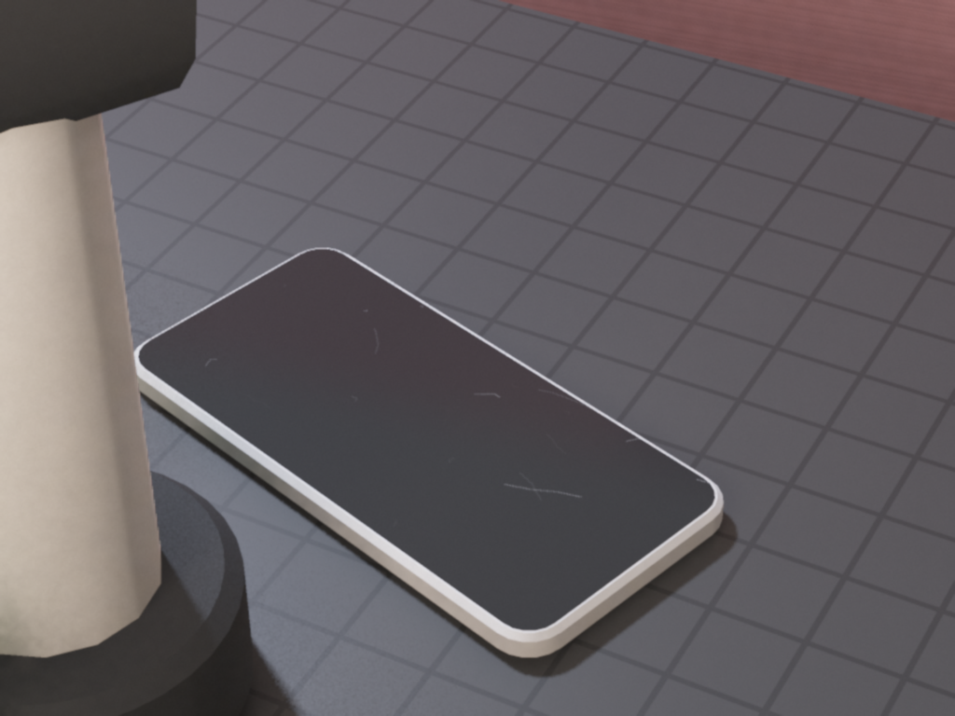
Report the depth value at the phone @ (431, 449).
23.3 inches

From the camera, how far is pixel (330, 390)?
24.0 inches

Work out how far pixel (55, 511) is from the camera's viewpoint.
18.9 inches

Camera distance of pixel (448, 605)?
21.9 inches

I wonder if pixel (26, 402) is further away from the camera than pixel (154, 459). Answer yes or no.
No

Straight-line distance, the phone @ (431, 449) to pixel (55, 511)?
5.3 inches

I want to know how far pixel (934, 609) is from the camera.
22.0 inches

